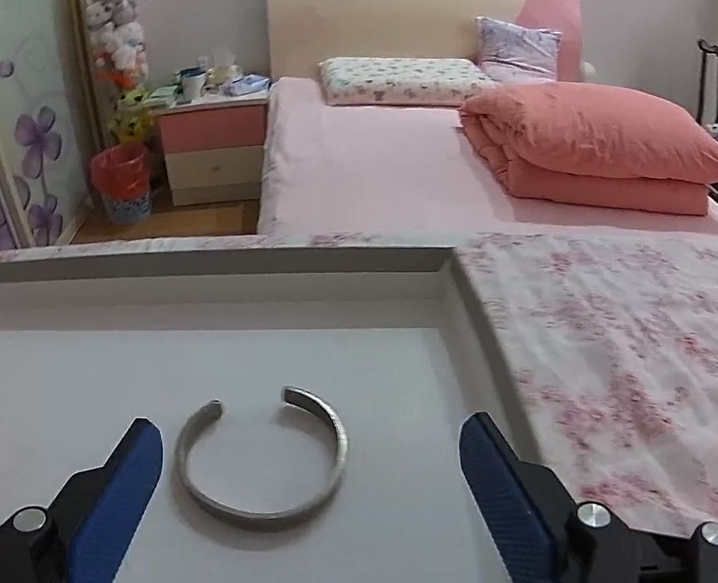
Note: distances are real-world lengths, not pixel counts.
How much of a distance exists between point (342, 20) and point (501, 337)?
6.535 feet

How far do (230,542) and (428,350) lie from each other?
0.131 meters

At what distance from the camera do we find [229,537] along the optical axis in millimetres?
149

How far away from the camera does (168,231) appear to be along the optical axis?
1758mm

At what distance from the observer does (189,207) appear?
190.7 cm

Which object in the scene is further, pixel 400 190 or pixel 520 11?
pixel 520 11

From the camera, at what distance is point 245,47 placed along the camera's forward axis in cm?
186.0

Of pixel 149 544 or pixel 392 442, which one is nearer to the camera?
pixel 149 544

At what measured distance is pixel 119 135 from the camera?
1798mm

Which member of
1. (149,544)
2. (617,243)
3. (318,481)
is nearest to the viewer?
(149,544)

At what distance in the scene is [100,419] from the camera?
0.185 meters

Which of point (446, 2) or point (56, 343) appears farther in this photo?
point (446, 2)

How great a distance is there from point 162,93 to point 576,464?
199.1cm

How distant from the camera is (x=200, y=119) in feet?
5.567

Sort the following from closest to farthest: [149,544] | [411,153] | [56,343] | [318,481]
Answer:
[149,544], [318,481], [56,343], [411,153]

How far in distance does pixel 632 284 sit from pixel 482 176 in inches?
36.60

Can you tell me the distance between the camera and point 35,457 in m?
0.163

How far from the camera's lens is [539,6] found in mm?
1805

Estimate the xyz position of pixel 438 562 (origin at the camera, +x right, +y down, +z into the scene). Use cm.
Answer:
(3.0, 9.6, 14.5)

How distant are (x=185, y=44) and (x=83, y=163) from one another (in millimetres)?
716

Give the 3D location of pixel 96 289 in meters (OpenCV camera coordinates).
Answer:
(-0.150, -0.001, 0.238)

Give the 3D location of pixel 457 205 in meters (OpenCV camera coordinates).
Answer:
(0.224, -0.193, 1.032)

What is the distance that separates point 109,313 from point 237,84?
5.893ft
